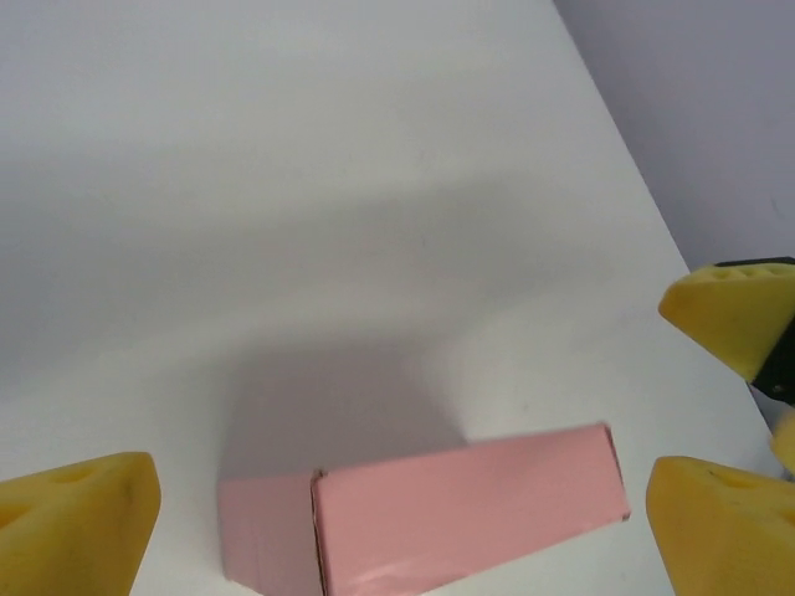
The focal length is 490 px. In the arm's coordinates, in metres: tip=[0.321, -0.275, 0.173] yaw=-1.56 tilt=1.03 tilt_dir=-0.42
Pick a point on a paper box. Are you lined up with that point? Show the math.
Paper box: at (406, 527)
Spot straight below the gripper: (197, 503)
Offset right in the image: about 0.043 m
Offset up in the image: about -0.008 m
Image right, in the arm's axes = (cos(yaw), sin(yaw)) = (cos(-1.56), sin(-1.56)) = (0.011, -1.000)
Image up, in the arm's axes = (-sin(yaw), cos(yaw)) = (1.000, 0.011)
Move = offset right * image right + offset up * image up = 0.043 * (0.011, -1.000) + (-0.008) * (1.000, 0.011) = (-0.008, -0.043) m
Target = tip + move = (0.321, -0.275) + (-0.008, -0.043) = (0.313, -0.318) m
Distance to move = sqrt((-0.008)^2 + (-0.043)^2) = 0.044 m
Lined up (within 0.02 m)? 0.044 >= 0.02, so no
